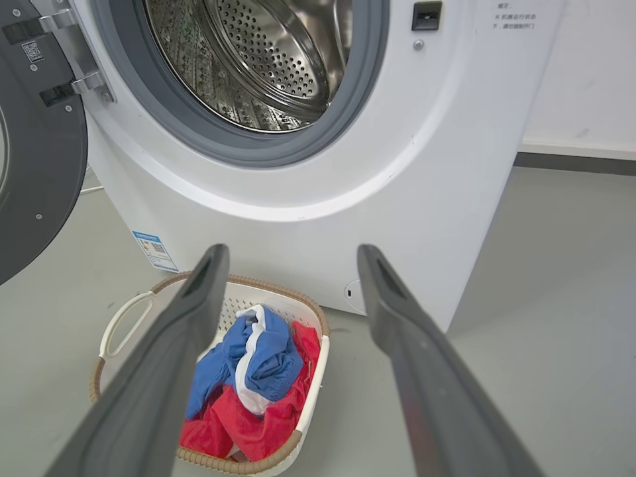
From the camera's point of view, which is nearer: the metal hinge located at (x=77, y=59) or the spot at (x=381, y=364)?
metal hinge located at (x=77, y=59)
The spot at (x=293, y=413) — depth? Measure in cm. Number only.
40.8
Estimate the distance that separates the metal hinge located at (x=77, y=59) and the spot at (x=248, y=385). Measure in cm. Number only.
45.9
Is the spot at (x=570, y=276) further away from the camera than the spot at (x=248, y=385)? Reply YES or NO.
YES
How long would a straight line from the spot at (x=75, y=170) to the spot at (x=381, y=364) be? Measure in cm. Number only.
55.1
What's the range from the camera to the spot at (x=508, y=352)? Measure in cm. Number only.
56.2
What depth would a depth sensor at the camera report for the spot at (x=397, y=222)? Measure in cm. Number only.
41.8
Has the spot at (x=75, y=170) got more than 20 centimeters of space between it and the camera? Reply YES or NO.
YES
